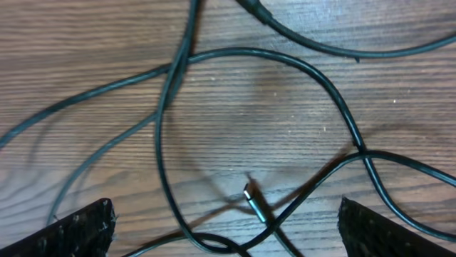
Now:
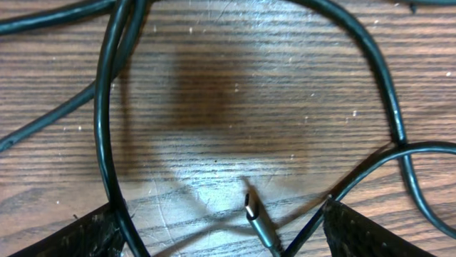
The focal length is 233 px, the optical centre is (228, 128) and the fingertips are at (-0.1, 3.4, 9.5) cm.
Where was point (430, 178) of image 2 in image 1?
[396, 180]
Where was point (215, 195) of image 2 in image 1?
[230, 183]
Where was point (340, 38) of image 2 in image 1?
[307, 80]
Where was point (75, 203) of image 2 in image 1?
[145, 182]
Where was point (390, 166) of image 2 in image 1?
[358, 169]
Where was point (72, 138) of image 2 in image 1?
[146, 141]
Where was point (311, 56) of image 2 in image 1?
[289, 92]
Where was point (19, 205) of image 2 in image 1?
[116, 181]
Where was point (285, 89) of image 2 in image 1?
[273, 113]
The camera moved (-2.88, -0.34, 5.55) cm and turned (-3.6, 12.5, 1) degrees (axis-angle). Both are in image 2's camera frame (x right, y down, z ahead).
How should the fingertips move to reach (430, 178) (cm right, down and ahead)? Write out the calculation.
Match in image 1: (396, 180)
Lens distortion: small
With the camera's turn undone = (396, 180) rotated by (3.6, -12.5, -1) degrees = (328, 158)
Disparity in x = 328 - 430 = -102 px
Pixels from centre = 328 - 228 = 100 px
Depth = (focal length * move right - pixels from centre * move ahead) / disparity = (233 * (-2.88) - 100 * 5.55) / (-102) = (-671.04 - 555) / (-102) = -1226.04 / (-102) = 12.0 cm
Right of the camera ~ 10.6 cm
Down from the camera ~ 2.6 cm
Offset = (right, down, depth) - fingertips = (10.6, 2.6, 12.0) - (-0.1, 3.4, 9.5) = (10.7, -0.8, 2.5) cm
Between the fingers? no
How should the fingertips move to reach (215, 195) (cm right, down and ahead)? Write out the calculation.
Match in image 1: (230, 183)
Lens distortion: small
With the camera's turn undone = (230, 183) rotated by (3.6, -12.5, -1) degrees = (180, 169)
Disparity in x = 180 - 215 = -35 px
Pixels from centre = 180 - 228 = -48 px
Depth = (focal length * move right - pixels from centre * move ahead) / disparity = (233 * (-2.88) - (-48) * 5.55) / (-35) = (-671.04 - (-266.4)) / (-35) = -404.64 / (-35) = 11.6 cm
Right of the camera = (x - centre x) * depth / focal length = (215 - 228) * 11.6 / 233 = -0.6 cm
Down from the camera = (y - centre y) * depth / focal length = (195 - 128) * 11.6 / 233 = 3.3 cm
Offset = (right, down, depth) - fingertips = (-0.6, 3.3, 11.6) - (-0.1, 3.4, 9.5) = (-0.5, -0.1, 2.1) cm
Between the fingers? no
